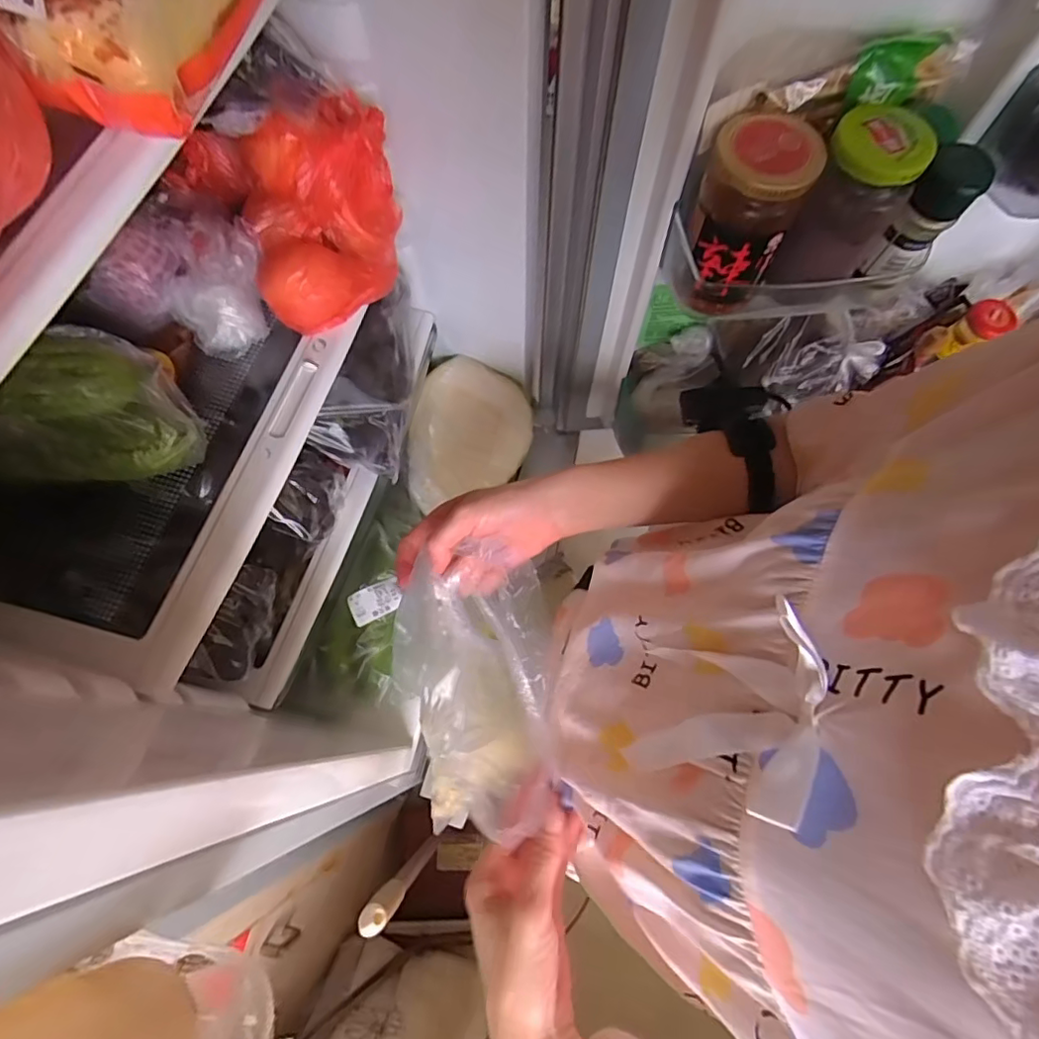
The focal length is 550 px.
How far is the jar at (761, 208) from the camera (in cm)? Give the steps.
Edges: (796, 115), (691, 306)
Actual size: about 15.5 cm
Apparent size = sqrt((796 - 691)^2 + (306 - 115)^2) = 218 px
Depth = focal length * actual size / apparent size = 550 * 15.5 / 218 = 39.1 cm
